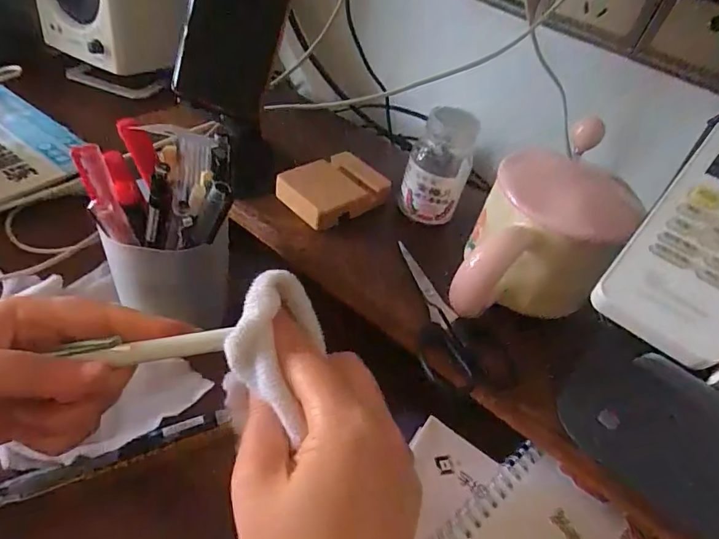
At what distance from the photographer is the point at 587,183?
283mm

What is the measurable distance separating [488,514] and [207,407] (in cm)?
18.5

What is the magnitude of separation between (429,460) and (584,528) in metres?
0.093

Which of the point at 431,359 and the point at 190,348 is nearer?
the point at 190,348

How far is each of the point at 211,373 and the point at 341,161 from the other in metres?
0.201

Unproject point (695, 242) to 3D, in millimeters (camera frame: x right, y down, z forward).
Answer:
(151, -12, 204)

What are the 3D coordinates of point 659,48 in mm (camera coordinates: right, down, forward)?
(242, -179, 366)

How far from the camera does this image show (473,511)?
26.3 cm

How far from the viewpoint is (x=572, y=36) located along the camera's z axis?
39.5 cm

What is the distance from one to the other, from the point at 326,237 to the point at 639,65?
303mm

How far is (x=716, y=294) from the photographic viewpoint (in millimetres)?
192

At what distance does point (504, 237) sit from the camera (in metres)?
0.269

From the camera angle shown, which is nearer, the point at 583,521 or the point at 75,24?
the point at 583,521

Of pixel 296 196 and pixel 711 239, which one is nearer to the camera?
pixel 711 239

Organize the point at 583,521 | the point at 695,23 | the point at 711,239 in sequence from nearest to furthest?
the point at 711,239 → the point at 583,521 → the point at 695,23

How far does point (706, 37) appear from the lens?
34.7cm

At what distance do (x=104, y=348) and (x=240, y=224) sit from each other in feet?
0.561

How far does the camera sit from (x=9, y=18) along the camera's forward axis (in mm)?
521

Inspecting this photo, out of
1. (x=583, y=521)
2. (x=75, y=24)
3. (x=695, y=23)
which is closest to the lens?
(x=583, y=521)

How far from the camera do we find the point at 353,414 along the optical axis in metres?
0.173

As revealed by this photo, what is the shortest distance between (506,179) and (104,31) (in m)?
0.486

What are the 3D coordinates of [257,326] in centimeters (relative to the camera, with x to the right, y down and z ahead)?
(-4.3, 2.4, 19.2)

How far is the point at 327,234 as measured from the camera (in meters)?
0.350
